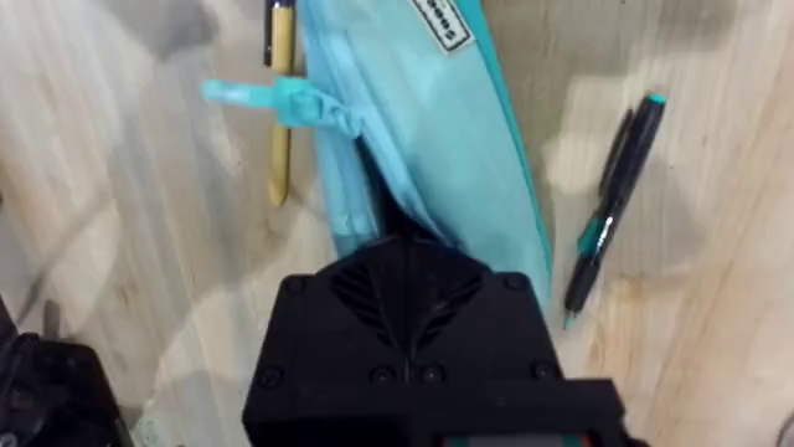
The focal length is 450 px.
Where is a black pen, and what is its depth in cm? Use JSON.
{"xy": [635, 137], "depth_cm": 22.8}
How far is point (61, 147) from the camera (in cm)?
29.3
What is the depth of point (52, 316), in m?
0.36
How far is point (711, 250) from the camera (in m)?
0.25
